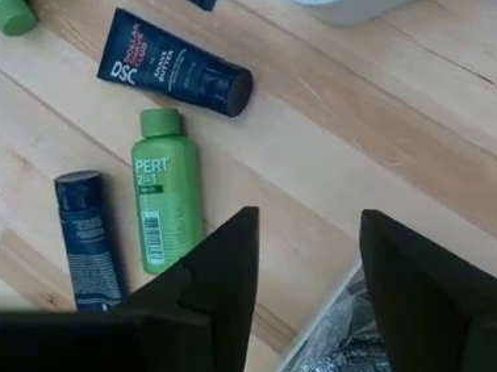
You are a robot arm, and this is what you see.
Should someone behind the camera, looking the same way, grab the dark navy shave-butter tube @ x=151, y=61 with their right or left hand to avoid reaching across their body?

Left.

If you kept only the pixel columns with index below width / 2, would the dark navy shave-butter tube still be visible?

Yes.

